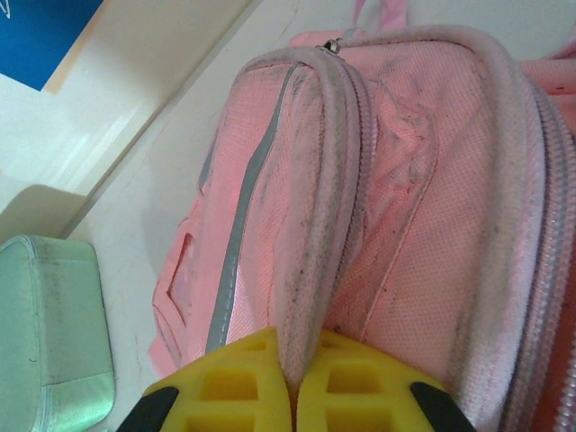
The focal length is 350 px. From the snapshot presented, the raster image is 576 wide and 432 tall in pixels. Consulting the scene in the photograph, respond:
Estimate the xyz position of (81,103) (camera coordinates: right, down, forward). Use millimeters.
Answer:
(-279, -148, 471)

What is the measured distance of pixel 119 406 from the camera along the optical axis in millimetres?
440

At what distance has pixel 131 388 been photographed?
43.7 centimetres

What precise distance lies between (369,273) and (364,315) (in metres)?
0.010

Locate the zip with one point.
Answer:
[367,135]

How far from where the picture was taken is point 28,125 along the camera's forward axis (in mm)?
455

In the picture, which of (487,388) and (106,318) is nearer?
(487,388)

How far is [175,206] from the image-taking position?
466 millimetres

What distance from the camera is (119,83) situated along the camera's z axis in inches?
18.85

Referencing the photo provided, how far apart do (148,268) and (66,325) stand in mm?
117

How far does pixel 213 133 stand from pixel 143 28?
0.159 meters

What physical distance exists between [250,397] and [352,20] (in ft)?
1.351

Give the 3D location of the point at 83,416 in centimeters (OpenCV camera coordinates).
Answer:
(-24.5, 24.1, 41.7)

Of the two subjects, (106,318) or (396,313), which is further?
(106,318)

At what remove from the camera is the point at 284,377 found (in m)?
0.067

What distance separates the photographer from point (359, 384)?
0.237ft

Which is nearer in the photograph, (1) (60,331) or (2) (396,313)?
(2) (396,313)

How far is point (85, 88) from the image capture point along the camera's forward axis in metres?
0.461
